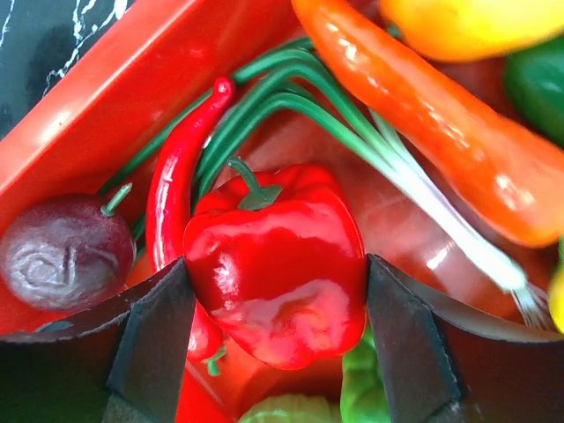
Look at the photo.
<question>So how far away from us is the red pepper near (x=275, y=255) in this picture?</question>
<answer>~12 cm</answer>
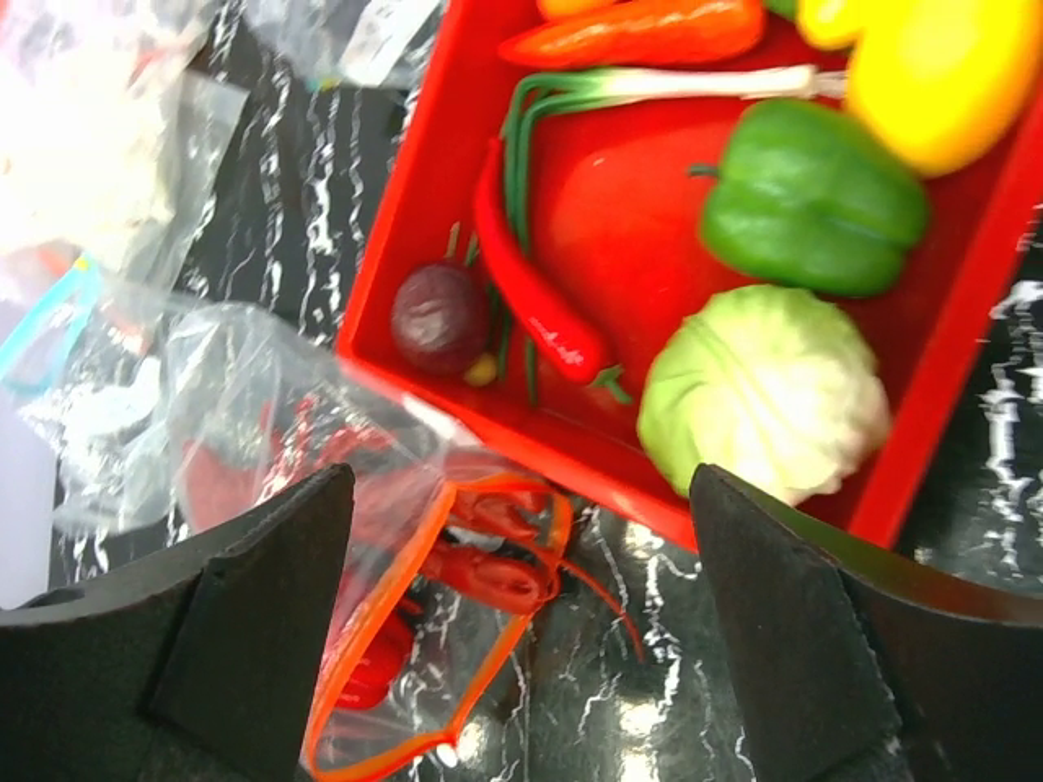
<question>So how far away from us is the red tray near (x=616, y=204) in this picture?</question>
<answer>~37 cm</answer>
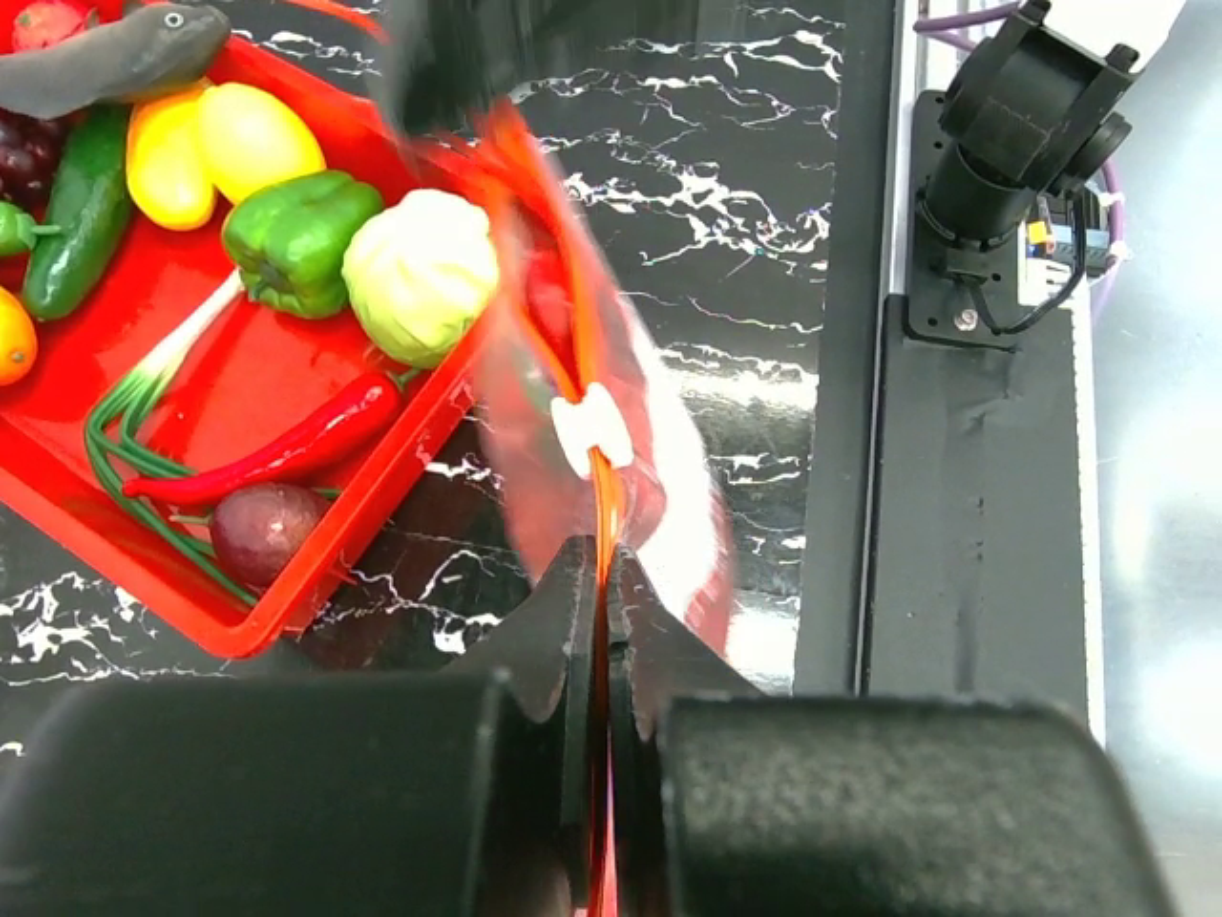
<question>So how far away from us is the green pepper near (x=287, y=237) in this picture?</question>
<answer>~42 cm</answer>
